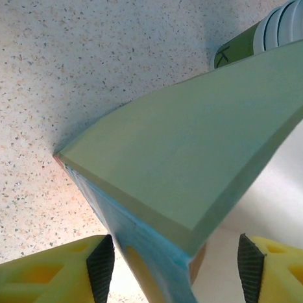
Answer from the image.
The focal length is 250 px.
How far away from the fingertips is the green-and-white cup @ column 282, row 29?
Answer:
25.0 cm
